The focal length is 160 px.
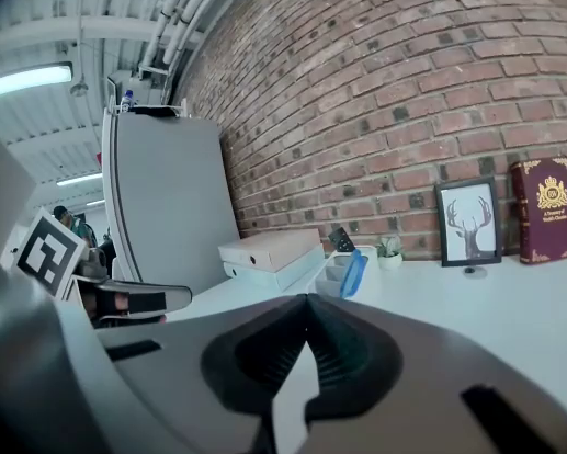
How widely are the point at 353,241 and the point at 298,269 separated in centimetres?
20.0

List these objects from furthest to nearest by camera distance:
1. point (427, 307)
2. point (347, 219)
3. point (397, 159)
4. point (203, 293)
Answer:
point (203, 293) → point (347, 219) → point (397, 159) → point (427, 307)

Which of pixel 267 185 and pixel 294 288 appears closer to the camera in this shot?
pixel 294 288

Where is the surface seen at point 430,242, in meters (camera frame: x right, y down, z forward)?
(0.392, 0.051, 0.344)

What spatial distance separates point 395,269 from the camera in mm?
377

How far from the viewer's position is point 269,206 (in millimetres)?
763

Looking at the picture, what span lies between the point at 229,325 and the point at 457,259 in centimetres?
47.8

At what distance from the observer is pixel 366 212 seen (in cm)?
45.5

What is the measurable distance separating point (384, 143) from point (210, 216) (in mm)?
774

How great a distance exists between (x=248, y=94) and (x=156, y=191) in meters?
0.615

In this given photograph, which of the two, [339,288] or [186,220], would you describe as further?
[186,220]

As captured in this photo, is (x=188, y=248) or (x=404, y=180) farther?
(x=188, y=248)

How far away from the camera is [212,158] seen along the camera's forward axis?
78.9 centimetres

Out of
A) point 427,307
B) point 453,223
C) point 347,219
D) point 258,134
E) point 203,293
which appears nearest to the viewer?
point 427,307

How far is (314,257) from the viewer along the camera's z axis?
56.1 centimetres

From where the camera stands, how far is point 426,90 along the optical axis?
23.9 cm

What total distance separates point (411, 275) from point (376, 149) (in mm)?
348

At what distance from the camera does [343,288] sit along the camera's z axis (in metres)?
0.232

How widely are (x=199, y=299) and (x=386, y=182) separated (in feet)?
2.270

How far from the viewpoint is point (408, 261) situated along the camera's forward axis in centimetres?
38.7

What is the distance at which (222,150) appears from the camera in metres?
0.953

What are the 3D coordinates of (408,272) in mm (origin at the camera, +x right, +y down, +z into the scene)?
(309, 122, 342)

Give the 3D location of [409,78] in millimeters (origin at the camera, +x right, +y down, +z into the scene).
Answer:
(314, -384, 253)
